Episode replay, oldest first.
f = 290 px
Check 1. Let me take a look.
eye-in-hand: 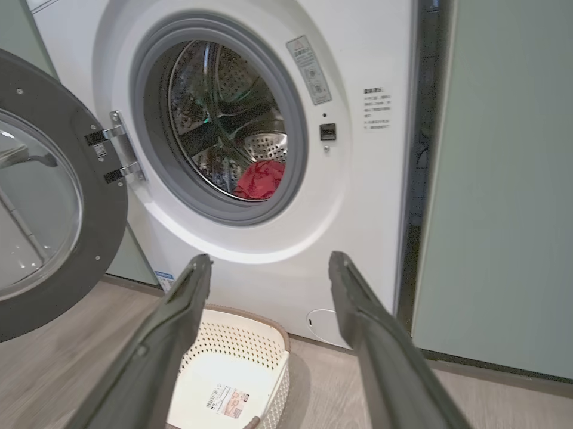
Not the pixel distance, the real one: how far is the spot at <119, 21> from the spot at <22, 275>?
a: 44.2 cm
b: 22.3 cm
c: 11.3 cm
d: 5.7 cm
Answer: a
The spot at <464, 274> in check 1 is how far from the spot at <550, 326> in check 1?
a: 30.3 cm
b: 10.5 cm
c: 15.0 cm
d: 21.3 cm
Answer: c
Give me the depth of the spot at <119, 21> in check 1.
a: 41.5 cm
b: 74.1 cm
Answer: a
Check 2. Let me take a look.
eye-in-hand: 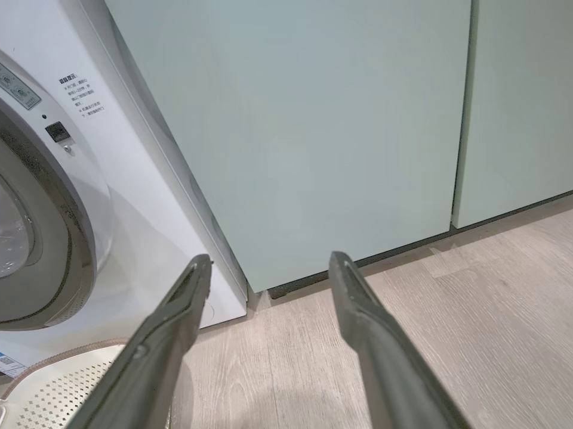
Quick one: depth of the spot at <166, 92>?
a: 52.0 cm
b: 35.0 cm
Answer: b
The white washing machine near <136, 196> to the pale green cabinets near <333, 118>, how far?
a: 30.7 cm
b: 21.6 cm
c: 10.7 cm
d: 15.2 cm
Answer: a
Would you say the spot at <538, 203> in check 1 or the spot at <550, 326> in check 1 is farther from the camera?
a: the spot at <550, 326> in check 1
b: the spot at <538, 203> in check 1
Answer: a
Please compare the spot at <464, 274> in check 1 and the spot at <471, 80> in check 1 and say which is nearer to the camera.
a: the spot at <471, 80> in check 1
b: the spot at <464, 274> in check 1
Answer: a
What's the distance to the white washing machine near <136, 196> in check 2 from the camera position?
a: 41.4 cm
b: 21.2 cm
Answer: a
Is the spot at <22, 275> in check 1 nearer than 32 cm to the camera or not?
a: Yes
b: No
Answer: b
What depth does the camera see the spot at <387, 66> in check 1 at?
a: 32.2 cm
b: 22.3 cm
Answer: a
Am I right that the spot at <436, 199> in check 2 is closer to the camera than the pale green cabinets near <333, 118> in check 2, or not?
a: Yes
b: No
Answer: b
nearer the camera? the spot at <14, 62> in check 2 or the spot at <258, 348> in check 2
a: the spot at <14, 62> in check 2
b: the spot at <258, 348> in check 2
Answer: a
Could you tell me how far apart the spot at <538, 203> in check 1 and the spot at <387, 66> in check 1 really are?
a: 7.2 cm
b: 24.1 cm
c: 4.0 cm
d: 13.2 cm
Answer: b
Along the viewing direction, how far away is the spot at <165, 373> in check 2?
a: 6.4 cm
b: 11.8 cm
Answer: a
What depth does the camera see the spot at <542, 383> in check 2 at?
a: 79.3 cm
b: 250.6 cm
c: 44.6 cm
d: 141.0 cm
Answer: c
